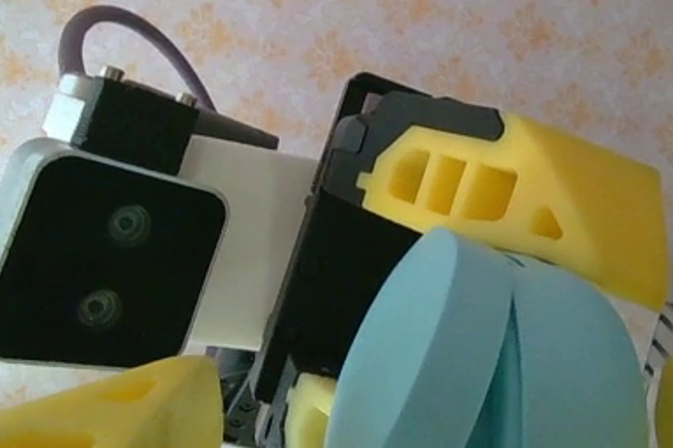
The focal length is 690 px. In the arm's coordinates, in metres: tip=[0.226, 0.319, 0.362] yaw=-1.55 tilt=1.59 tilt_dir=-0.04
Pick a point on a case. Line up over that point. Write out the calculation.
Case: pixel (475, 399)
Going straight down, the gripper lands at: (440, 387)
Gap right in the picture ≈ 0.012 m
Gap up in the picture ≈ -0.013 m
Picture right, in the arm's axes = (cos(yaw), sin(yaw)) = (cos(-1.55), sin(-1.55)) = (0.021, -1.000)
Picture up, in the arm's axes = (-sin(yaw), cos(yaw)) = (1.000, 0.021)
Move = gap right * picture right + gap up * picture up = 0.012 * (0.021, -1.000) + (-0.013) * (1.000, 0.021) = (-0.013, -0.012) m
Goal = tip + move = (0.226, 0.319) + (-0.013, -0.012) = (0.213, 0.307) m
Distance to move = sqrt((-0.013)^2 + (-0.012)^2) = 0.018 m
Already lined up (within 0.02 m)? 0.018 < 0.02, so yes
